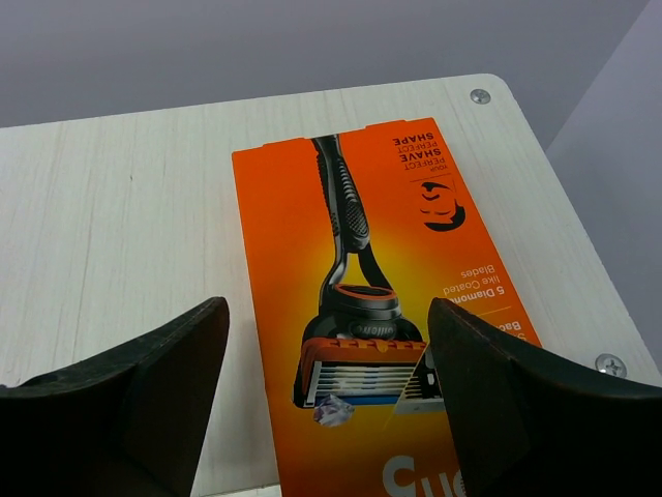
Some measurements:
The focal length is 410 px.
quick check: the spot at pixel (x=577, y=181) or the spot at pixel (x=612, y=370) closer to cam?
spot at pixel (x=612, y=370)
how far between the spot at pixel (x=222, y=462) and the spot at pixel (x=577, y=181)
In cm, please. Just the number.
35.7
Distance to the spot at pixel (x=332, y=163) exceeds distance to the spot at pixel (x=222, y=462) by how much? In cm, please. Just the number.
3.5
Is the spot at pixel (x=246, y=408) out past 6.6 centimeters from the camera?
yes
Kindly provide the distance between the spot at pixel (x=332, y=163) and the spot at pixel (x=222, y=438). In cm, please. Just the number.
12.2
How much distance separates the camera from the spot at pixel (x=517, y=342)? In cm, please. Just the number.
9.6
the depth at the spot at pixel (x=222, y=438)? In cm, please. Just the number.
15.3
